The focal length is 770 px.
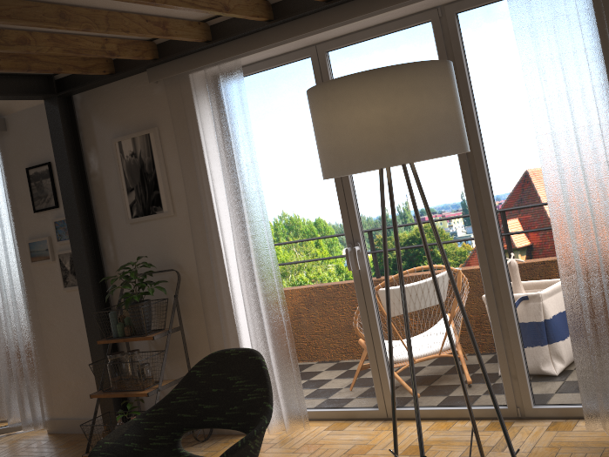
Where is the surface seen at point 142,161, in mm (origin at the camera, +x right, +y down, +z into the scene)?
(-1054, -439, 5053)

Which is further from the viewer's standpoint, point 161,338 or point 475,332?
point 161,338

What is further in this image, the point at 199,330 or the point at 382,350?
the point at 199,330

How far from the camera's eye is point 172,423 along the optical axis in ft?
10.7

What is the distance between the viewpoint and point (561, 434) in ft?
12.6

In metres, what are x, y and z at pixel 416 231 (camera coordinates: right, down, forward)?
(0.63, 0.02, 4.34)

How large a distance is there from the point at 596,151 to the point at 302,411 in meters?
2.23

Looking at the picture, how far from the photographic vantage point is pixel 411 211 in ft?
14.2

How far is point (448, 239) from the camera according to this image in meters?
4.24

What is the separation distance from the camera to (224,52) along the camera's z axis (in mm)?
4484

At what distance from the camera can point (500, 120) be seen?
13.1 feet

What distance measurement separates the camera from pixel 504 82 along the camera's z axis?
12.9 feet

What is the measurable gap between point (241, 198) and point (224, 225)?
0.22 m

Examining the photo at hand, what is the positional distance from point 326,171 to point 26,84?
344cm

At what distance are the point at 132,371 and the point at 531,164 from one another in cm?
268

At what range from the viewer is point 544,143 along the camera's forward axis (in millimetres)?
3615

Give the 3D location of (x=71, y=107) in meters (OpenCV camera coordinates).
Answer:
(-1.60, -0.83, 5.30)

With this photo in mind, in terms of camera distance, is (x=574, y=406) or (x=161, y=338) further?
(x=161, y=338)

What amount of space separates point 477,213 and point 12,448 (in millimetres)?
3773

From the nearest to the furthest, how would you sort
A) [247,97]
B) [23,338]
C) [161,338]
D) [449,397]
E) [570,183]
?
1. [570,183]
2. [449,397]
3. [247,97]
4. [161,338]
5. [23,338]

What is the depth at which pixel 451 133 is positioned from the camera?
2.19 meters

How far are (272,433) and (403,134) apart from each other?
9.65ft

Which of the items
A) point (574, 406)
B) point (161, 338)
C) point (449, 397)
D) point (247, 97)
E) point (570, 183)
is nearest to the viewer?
point (570, 183)
